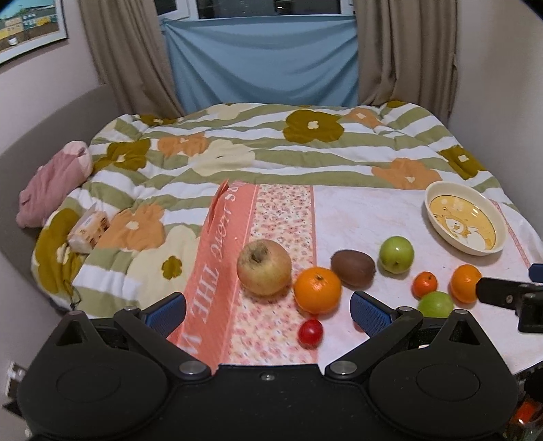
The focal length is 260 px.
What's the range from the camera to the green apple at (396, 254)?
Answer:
It's about 32 centimetres away.
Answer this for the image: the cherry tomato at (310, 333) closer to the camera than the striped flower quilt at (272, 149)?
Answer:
yes
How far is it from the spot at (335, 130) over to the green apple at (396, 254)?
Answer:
Around 79 centimetres.
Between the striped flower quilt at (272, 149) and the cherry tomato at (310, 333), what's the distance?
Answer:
Estimated: 81 centimetres.
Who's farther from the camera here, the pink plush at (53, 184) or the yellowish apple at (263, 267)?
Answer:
The pink plush is farther.
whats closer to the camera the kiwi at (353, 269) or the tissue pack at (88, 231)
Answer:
The nearer one is the kiwi.
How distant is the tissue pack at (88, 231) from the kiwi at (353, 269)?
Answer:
Best guess: 72 centimetres.
